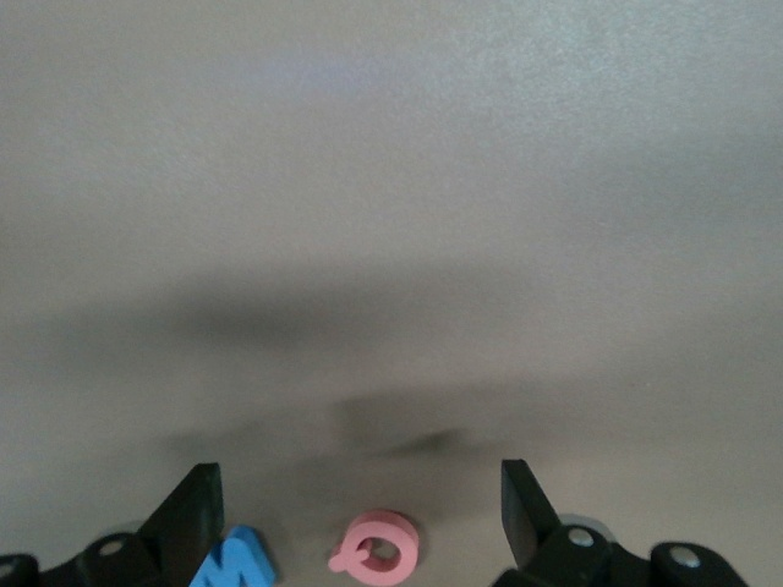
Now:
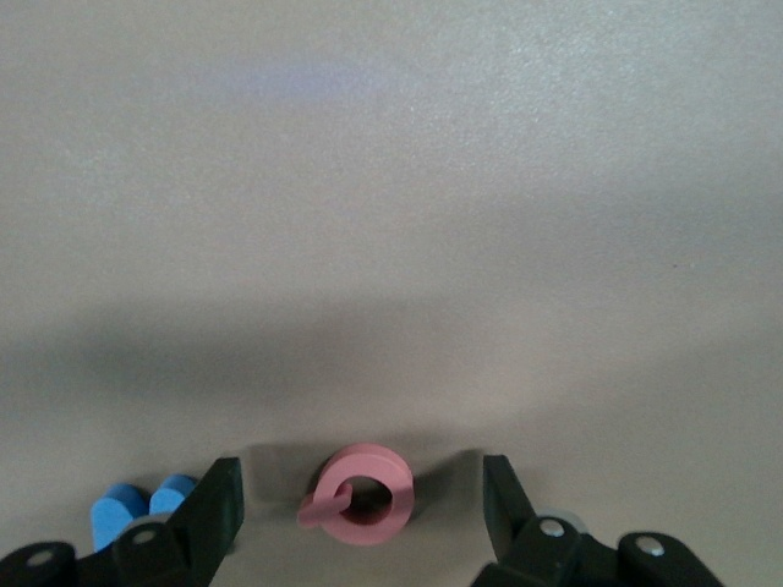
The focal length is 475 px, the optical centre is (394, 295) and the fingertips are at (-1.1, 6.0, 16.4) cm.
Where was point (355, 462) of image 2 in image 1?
[373, 527]
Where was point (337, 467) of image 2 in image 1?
[358, 530]
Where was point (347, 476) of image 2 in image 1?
[366, 536]
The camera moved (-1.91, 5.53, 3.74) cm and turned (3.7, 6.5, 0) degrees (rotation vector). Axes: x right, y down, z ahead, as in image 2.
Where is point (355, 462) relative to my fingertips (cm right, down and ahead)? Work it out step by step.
In image 1: (373, 527)
Lens distortion: small
With the camera's turn undone = (373, 527) rotated by (-3.7, -6.5, 0) degrees = (317, 569)
Shift in y = 569 − 462 = 107 px
Pixels from centre = 569 − 295 = 274 px
Depth = (focal length × move down − pixels from centre × move ahead) / shift = (475 × 5.53 − 274 × 3.74) / 107 = (2626.75 − 1024.76) / 107 = 1601.99 / 107 = 15.0 cm
Right of the camera = (x − centre x) × depth / focal length = (355 − 394) × 15.0 / 475 = -1.2 cm
Down from the camera = (y − centre y) × depth / focal length = (462 − 295) × 15.0 / 475 = 5.3 cm
From the fingertips = (right, down, depth) − fingertips = (-1.2, 5.3, 15.0) − (-1.1, 6.0, 16.4) = (-0.1, -0.7, -1.4) cm
Is that point where the fingertips would close? yes
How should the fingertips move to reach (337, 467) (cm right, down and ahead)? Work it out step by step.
In image 1: (358, 530)
Lens distortion: small
With the camera's turn undone = (358, 530) rotated by (-3.7, -6.5, 0) degrees = (301, 574)
Shift in y = 574 − 467 = 107 px
Pixels from centre = 574 − 295 = 279 px
Depth = (focal length × move down − pixels from centre × move ahead) / shift = (475 × 5.53 − 279 × 3.74) / 107 = (2626.75 − 1043.46) / 107 = 1583.29 / 107 = 14.8 cm
Right of the camera = (x − centre x) × depth / focal length = (337 − 394) × 14.8 / 475 = -1.8 cm
Down from the camera = (y − centre y) × depth / focal length = (467 − 295) × 14.8 / 475 = 5.4 cm
From the fingertips = (right, down, depth) − fingertips = (-1.8, 5.4, 14.8) − (-1.1, 6.0, 16.4) = (-0.7, -0.6, -1.6) cm
Is that point where the fingertips would close? yes
